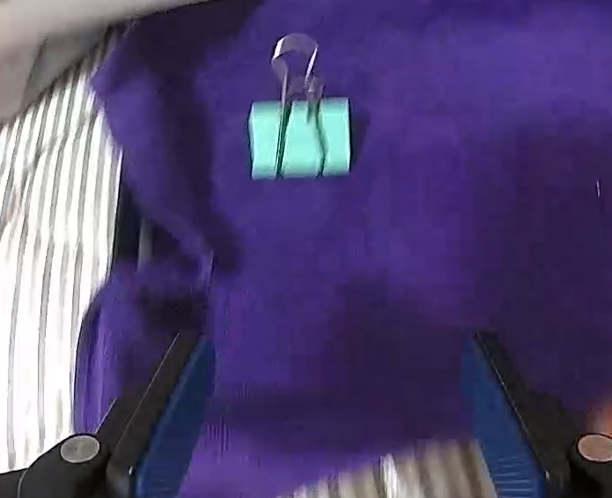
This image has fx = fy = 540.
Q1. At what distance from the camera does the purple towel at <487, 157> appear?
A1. 22.6 cm

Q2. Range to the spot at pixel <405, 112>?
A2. 24.1 cm

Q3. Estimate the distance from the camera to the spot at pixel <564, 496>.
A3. 6.7 cm

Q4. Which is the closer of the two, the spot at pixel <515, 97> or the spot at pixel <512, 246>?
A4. the spot at pixel <512, 246>

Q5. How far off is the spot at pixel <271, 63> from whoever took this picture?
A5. 25.2 cm

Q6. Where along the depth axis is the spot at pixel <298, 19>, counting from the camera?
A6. 24.9 cm

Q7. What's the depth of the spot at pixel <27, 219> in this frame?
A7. 24.3 cm

